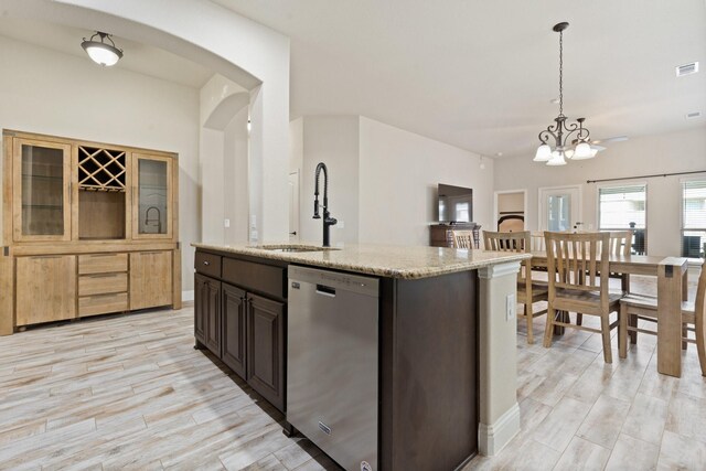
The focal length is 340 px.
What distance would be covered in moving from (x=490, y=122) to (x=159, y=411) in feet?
19.8

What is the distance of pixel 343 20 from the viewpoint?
9.70 ft

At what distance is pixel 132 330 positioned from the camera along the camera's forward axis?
134 inches

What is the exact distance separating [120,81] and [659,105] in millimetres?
7382

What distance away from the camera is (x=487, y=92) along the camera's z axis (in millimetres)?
4512

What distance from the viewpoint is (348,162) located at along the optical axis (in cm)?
549

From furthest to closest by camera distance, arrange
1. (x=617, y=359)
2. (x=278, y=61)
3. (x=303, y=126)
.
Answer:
(x=303, y=126)
(x=278, y=61)
(x=617, y=359)

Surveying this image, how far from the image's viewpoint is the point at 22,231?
3326 millimetres

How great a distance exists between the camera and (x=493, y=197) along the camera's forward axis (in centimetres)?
888

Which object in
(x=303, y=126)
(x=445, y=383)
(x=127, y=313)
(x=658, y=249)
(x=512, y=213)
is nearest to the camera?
(x=445, y=383)

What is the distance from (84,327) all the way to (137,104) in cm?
268

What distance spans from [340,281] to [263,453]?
3.10 ft

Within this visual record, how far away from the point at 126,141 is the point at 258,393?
3.73m

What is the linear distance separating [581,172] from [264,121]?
24.1ft

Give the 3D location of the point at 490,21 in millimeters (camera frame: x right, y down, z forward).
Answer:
(1209, -1884, 2969)

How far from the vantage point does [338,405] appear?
4.52ft

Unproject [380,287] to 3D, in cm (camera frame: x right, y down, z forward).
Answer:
(10, 18, 119)

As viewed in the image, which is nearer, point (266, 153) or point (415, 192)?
point (266, 153)

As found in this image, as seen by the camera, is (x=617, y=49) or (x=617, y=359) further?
(x=617, y=49)

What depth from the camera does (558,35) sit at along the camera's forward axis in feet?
10.4

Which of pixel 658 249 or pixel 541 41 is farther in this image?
pixel 658 249

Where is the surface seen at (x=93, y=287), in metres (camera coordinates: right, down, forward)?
(-2.83, 0.56, 3.67)

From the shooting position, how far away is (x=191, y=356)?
2.72 m
